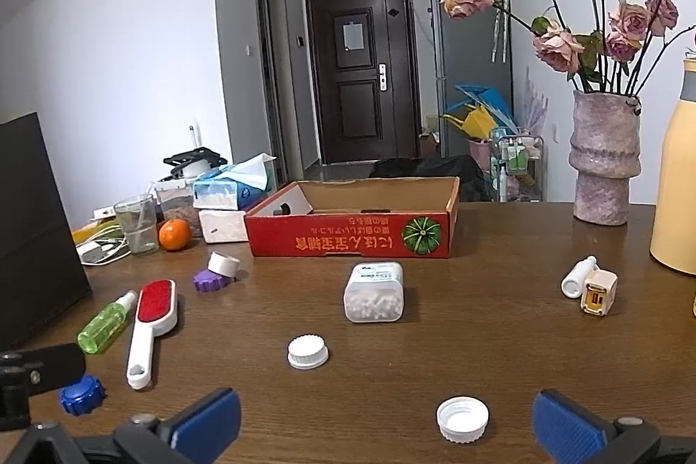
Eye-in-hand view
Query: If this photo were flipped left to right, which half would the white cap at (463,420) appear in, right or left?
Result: left
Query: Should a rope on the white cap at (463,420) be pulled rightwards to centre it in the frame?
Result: no
